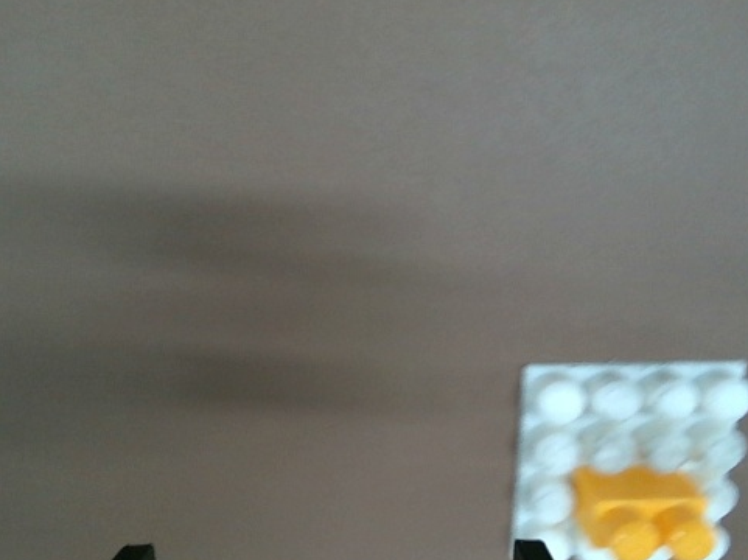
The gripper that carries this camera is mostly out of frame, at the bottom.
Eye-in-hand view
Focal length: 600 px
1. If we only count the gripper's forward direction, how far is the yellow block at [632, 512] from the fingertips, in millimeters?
153
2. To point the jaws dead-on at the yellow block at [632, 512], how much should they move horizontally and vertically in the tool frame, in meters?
right 0.147; down 0.051
